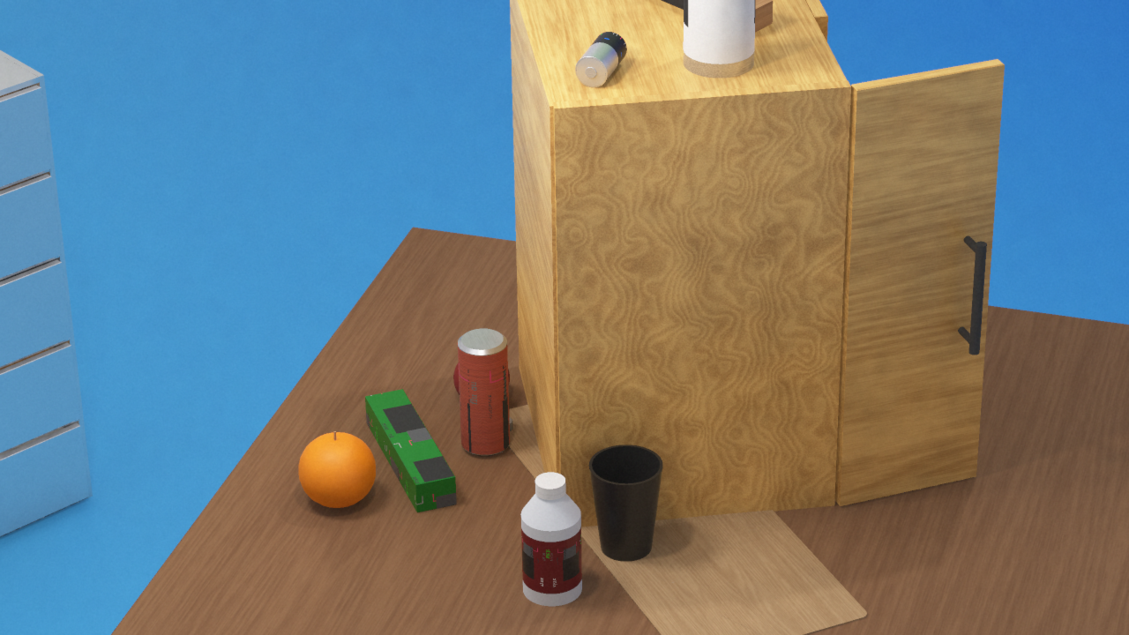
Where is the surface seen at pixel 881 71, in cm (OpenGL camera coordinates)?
(65.2, 50.5, -592.0)

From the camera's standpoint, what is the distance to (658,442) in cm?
295.3

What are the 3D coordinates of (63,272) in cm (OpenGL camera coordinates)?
(-76.3, 6.9, -438.8)

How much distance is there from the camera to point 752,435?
9.726ft

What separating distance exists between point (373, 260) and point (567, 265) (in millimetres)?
2448

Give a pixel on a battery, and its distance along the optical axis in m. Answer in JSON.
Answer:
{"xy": [601, 59], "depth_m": 2.771}

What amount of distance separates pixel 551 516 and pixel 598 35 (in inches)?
19.07

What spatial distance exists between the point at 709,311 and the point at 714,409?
116mm

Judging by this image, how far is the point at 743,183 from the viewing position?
9.239ft

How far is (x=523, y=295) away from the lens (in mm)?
3155

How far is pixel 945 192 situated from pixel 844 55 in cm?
315.8

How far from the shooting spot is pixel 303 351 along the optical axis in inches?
196.02

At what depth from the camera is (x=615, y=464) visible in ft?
9.66

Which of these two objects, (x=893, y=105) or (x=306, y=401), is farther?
(x=306, y=401)

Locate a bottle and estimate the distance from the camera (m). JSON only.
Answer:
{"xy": [551, 544], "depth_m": 2.837}

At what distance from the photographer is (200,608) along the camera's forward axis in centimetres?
288.1

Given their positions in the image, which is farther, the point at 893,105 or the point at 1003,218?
the point at 1003,218

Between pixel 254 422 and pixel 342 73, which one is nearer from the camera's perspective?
pixel 254 422

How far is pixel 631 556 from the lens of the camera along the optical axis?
9.623ft
